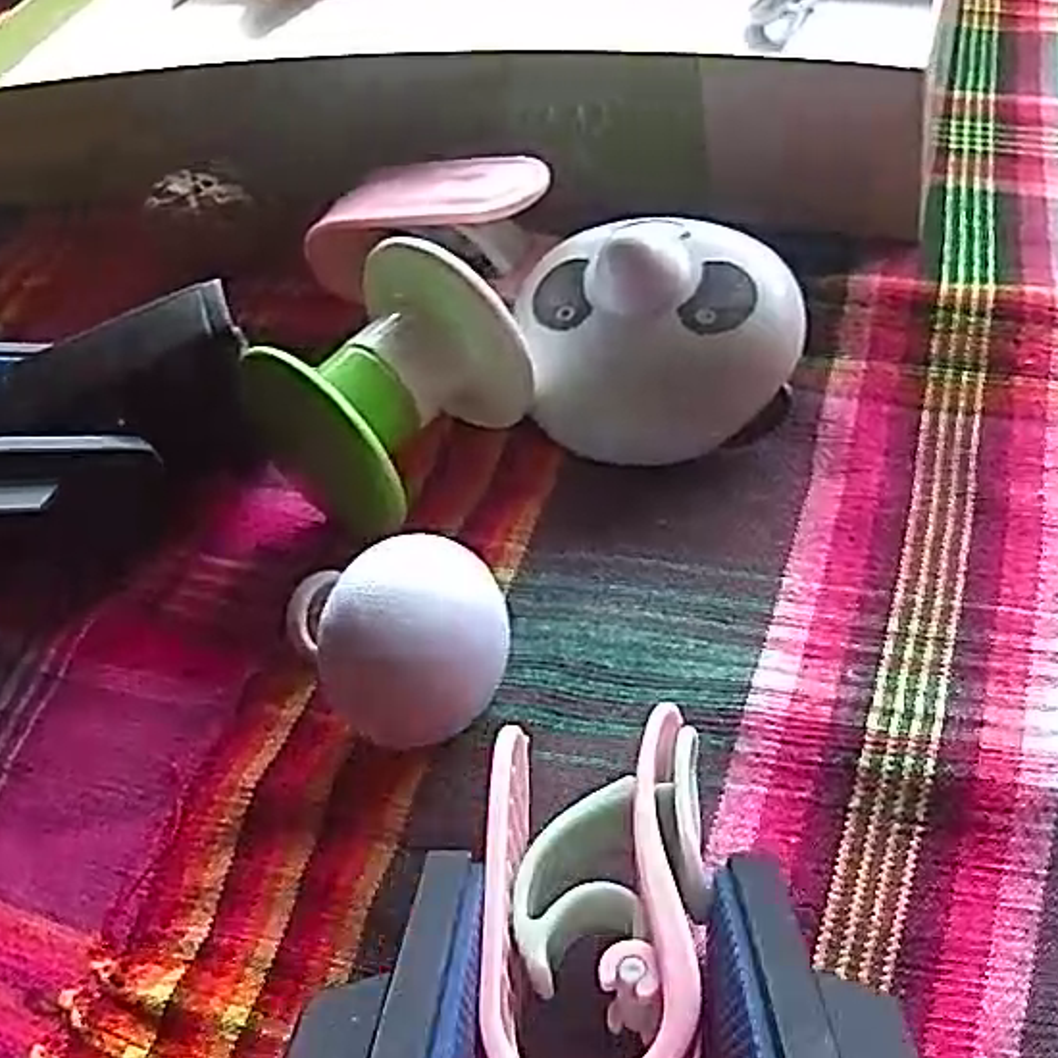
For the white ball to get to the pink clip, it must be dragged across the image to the right.
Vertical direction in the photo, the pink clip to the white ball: up.
